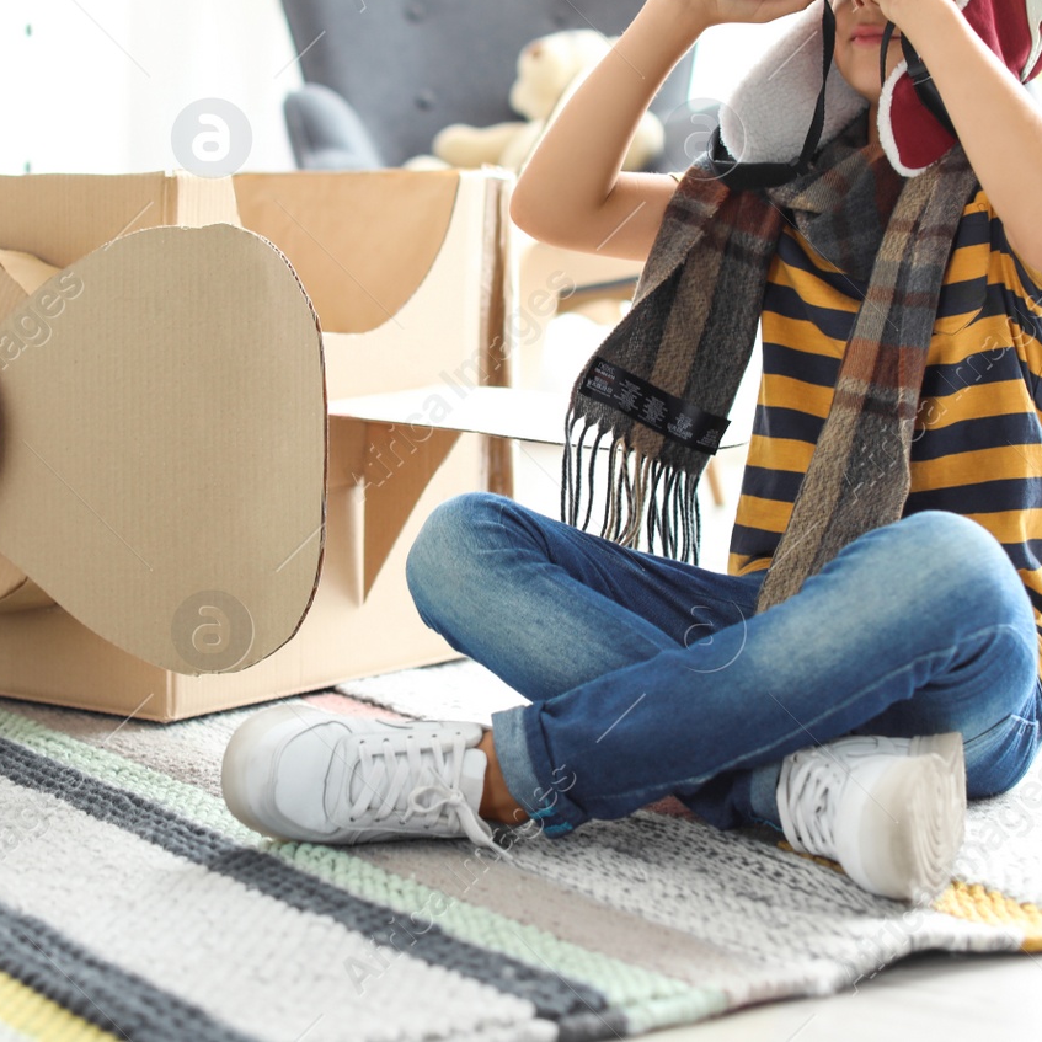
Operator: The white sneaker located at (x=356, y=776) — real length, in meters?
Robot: 0.20
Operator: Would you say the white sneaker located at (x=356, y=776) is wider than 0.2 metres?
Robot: No.
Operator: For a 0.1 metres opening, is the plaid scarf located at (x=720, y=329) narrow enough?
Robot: No.
